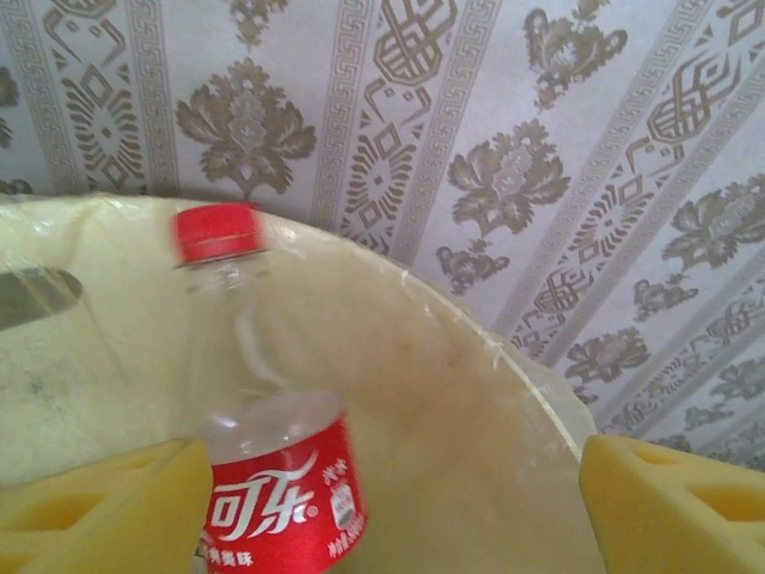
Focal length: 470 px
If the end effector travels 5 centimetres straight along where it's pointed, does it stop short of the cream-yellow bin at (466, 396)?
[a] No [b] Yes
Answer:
b
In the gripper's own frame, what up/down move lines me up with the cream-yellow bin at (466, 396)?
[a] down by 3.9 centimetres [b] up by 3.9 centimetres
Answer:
a
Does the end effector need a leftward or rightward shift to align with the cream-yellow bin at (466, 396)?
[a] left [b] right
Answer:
b
